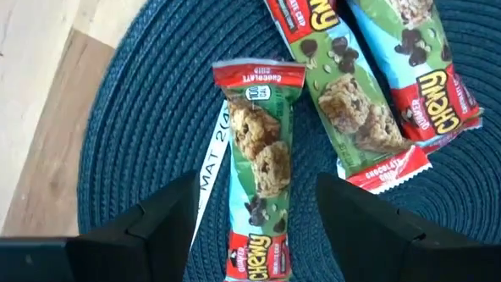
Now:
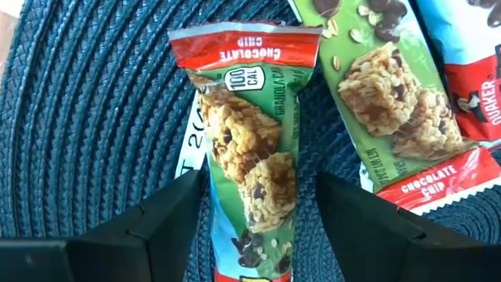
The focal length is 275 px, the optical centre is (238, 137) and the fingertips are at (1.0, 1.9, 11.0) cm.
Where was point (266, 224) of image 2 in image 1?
[269, 192]
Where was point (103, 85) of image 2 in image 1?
[163, 95]
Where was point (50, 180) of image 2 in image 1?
[118, 160]
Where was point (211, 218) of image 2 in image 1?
[229, 189]
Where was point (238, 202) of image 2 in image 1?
[250, 175]
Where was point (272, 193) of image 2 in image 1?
[273, 170]
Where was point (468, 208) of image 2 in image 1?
[408, 187]
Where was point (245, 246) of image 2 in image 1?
[254, 208]
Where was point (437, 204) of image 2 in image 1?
[389, 186]
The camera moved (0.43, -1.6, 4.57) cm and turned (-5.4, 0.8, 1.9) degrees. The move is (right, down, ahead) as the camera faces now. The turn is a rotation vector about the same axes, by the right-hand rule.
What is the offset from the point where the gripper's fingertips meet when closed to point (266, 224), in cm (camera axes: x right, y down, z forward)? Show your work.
In image 1: (269, 192)
Lens distortion: small
Corrected for the turn = (269, 192) rotated by (5.4, -0.8, -1.9) degrees = (266, 164)
Disparity in y = 164 − 224 = -60 px
Pixels from centre = 164 − 137 = 27 px
Depth = (focal length × move down − pixels from centre × move ahead) / disparity = (275 × (-1.6) − 27 × 4.57) / (-60) = (-440 − 123.39) / (-60) = -563.39 / (-60) = 9.4 cm
Right of the camera = (x − centre x) × depth / focal length = (266 − 238) × 9.4 / 275 = 1.0 cm
Down from the camera = (y − centre y) × depth / focal length = (224 − 137) × 9.4 / 275 = 3.0 cm
From the fingertips = (right, down, depth) − fingertips = (1.0, 3.0, 9.4) − (1.0, 1.9, 11.0) = (0.0, 1.1, -1.6) cm
Between the fingers? yes
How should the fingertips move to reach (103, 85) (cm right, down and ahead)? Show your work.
In image 1: (163, 95)
Lens distortion: small
Corrected for the turn = (163, 95) rotated by (5.4, -0.8, -1.9) degrees = (156, 70)
Disparity in x = 156 − 103 = 53 px
Pixels from centre = 156 − 238 = -82 px
Depth = (focal length × move right − pixels from centre × move ahead) / disparity = (275 × 0.43 − (-82) × 4.57) / 53 = (118.25 − (-374.74)) / 53 = 492.99 / 53 = 9.3 cm
Right of the camera = (x − centre x) × depth / focal length = (103 − 238) × 9.3 / 275 = -4.6 cm
Down from the camera = (y − centre y) × depth / focal length = (85 − 137) × 9.3 / 275 = -1.8 cm
From the fingertips = (right, down, depth) − fingertips = (-4.6, -1.8, 9.3) − (1.0, 1.9, 11.0) = (-5.6, -3.7, -1.7) cm
Between the fingers? no
